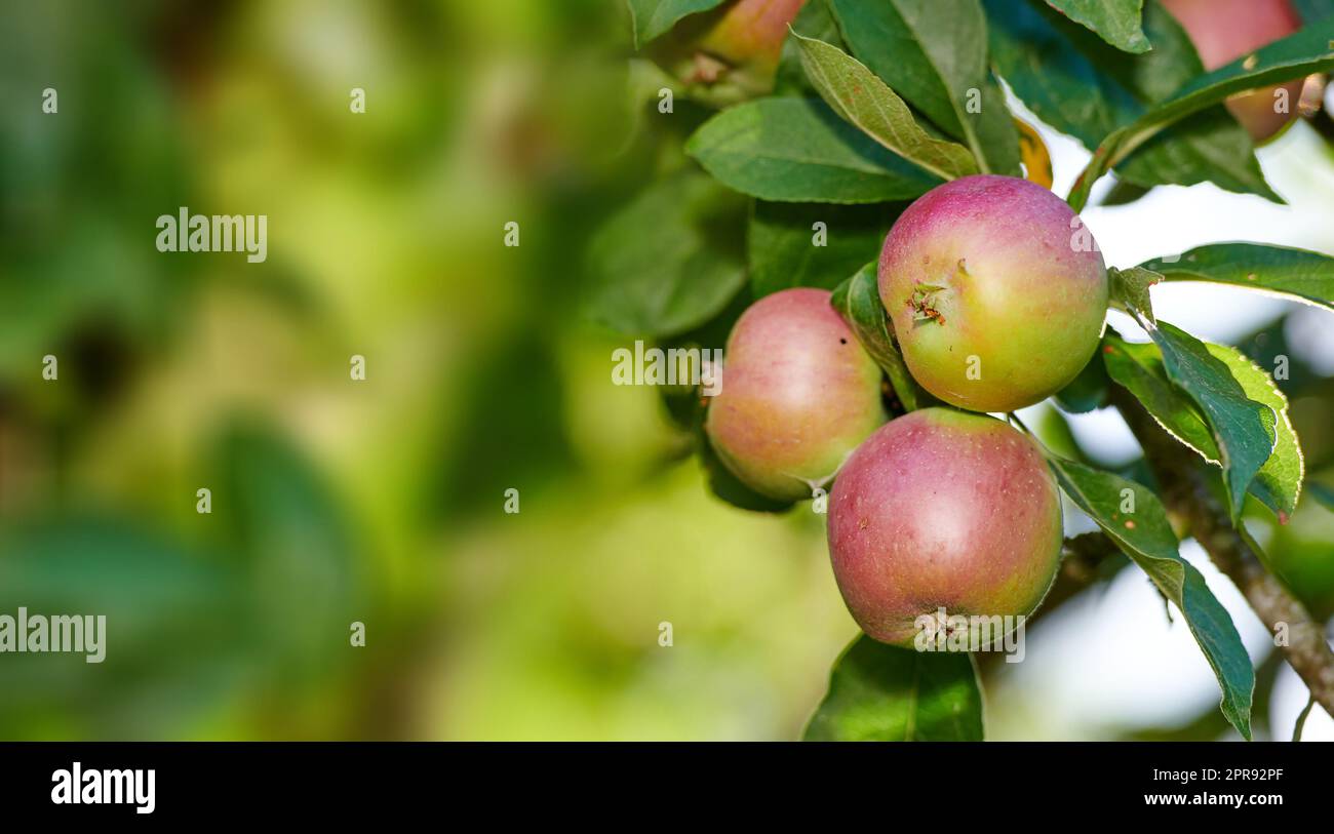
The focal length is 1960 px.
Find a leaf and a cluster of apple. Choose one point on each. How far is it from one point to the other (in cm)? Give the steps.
Leaf: at (1165, 573), depth ≈ 52.9 cm
Cluster of apple: at (952, 455), depth ≈ 54.0 cm
Difference across the image ≈ 6.4 cm
Depth difference = 54.0 − 52.9 = 1.1 cm
Total distance = √(difference across the image² + depth difference²) = √(6.4² + 1.1²) = 6.5 cm
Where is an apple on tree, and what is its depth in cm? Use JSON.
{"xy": [792, 394], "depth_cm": 59.3}
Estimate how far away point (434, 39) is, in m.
0.857
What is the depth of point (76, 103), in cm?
71.7
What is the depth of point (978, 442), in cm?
54.5
